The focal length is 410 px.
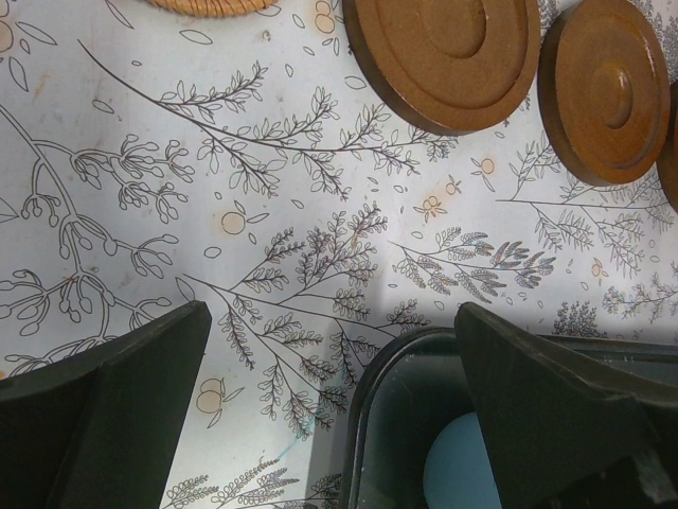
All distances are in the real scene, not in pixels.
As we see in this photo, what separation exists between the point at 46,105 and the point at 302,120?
89 millimetres

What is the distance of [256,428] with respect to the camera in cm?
16.6

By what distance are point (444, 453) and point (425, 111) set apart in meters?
0.16

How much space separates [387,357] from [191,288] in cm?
8.0

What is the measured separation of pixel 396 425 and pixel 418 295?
0.204 ft

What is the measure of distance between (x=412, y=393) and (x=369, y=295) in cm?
5.4

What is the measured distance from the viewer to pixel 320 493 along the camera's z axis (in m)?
0.18

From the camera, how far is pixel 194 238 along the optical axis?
15.3 centimetres

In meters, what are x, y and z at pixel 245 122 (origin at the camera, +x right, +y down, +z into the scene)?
(-0.037, -0.054, 0.160)

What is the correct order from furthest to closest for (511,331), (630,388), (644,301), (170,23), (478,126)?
(644,301), (478,126), (170,23), (511,331), (630,388)

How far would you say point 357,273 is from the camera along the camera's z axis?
0.600 ft

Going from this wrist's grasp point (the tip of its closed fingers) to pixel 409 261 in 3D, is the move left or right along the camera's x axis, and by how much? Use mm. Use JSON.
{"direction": "right", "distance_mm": 36}

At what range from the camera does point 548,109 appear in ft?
0.73

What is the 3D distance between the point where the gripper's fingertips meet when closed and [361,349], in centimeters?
4.4

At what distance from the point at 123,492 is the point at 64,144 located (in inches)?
4.29

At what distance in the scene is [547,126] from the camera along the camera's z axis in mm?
229

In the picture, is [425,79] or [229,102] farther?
[425,79]

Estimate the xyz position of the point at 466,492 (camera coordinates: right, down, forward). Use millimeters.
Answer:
(52, 97, 170)

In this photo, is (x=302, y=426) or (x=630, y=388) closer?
(x=630, y=388)

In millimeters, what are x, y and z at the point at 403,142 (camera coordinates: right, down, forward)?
(29, -54, 191)

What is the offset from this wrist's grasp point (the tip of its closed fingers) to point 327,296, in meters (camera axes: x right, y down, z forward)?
(-0.002, -0.003, 0.028)

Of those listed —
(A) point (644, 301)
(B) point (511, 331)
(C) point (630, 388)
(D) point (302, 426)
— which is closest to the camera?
(C) point (630, 388)

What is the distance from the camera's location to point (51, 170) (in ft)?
0.44

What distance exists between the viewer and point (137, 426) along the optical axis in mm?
98

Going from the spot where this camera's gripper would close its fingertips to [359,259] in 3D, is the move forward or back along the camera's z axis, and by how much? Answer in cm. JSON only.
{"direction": "forward", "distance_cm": 3.4}

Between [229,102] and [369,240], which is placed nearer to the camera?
[229,102]

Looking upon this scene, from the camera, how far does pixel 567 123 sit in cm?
22.2
